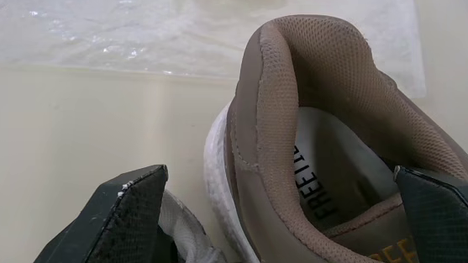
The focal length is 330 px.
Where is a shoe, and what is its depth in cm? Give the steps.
Pixel: (314, 131)
Edges: (244, 259), (447, 135)
Size in pixels = sqrt((447 - 244)^2 + (259 - 135)^2) = 238 px
Real size ≈ 9.6 cm
Distance = focal length * real size / size in pixels = 330 * 9.6 / 238 = 13.3 cm
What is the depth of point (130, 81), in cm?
22.6
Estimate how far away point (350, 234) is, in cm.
10.5
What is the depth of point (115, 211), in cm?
6.8
